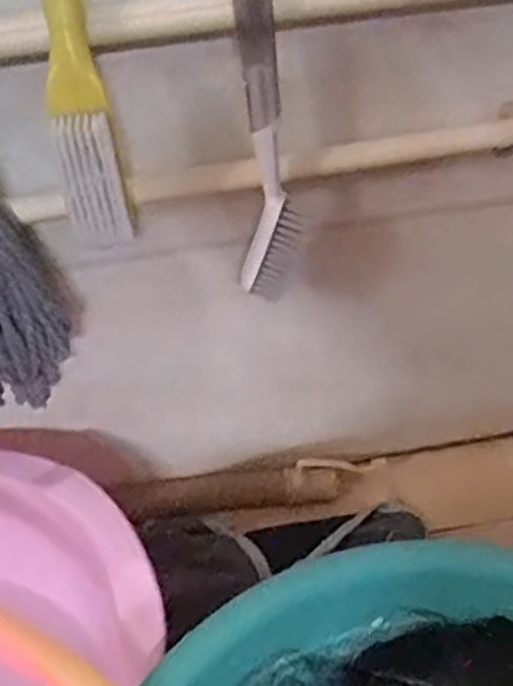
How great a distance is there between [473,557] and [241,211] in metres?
0.290

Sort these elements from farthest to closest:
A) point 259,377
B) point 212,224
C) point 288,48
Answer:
point 259,377
point 212,224
point 288,48

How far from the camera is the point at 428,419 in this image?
2.644ft

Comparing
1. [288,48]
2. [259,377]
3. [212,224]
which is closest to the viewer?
[288,48]

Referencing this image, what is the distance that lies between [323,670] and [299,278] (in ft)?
0.947

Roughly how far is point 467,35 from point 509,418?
1.455 ft

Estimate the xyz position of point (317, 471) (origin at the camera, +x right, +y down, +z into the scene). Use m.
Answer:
(0.060, 0.125, 0.756)

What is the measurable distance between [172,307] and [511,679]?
362 mm

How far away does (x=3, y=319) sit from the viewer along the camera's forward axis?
1.609ft

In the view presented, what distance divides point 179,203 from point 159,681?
1.049 feet

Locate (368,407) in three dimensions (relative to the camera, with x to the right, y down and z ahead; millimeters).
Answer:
(112, 64, 773)

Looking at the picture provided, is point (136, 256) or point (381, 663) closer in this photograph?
point (381, 663)

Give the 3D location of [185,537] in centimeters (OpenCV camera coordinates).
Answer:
(-6.7, 18.2, 73.4)

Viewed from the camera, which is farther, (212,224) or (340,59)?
(212,224)

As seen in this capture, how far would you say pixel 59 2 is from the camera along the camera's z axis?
0.410m

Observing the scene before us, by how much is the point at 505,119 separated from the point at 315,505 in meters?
0.404

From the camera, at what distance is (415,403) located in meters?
0.784

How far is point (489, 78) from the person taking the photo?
54.0 centimetres

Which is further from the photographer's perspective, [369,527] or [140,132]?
[369,527]

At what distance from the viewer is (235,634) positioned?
500 mm

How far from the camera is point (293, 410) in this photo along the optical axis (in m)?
0.753

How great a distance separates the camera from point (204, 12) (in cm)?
44.4

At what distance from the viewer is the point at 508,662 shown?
1.628 feet
